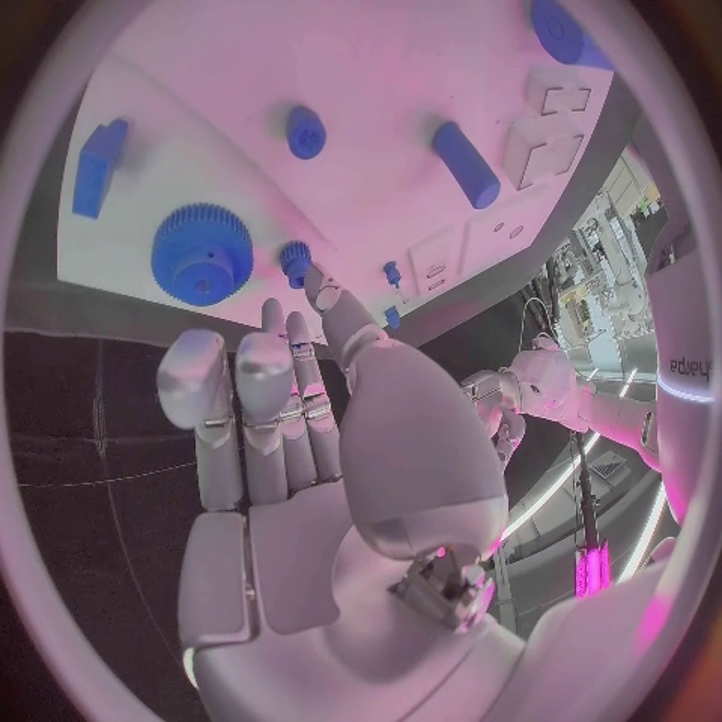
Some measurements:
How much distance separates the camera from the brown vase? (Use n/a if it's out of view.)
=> n/a
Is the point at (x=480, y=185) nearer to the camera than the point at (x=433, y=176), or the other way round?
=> the point at (x=480, y=185)
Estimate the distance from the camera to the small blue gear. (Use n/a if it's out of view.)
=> ~124 mm
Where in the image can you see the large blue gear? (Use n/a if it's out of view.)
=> (x=203, y=253)
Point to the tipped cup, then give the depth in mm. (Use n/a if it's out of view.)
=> n/a
